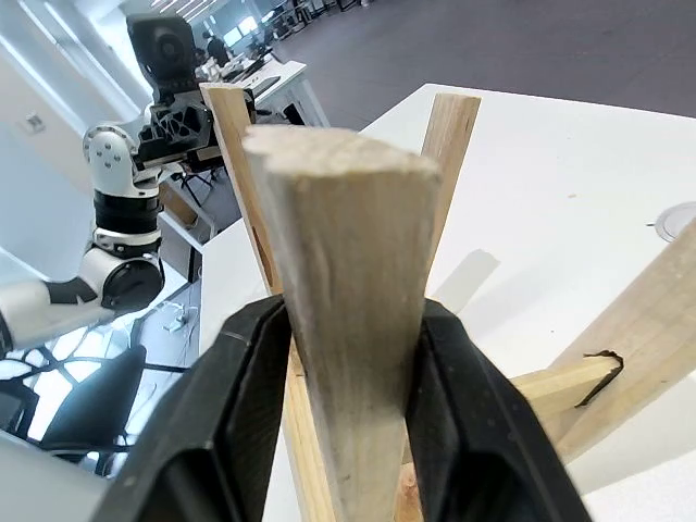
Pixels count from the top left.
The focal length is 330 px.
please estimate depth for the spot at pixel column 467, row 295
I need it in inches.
around 14.0 in
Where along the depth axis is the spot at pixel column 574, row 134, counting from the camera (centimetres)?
around 43.3 cm
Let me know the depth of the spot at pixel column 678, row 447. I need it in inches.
around 8.0 in
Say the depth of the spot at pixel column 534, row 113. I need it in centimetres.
around 50.5 cm
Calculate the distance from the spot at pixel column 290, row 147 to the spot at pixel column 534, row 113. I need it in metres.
around 0.581 m
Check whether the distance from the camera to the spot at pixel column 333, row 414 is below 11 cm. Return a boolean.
true
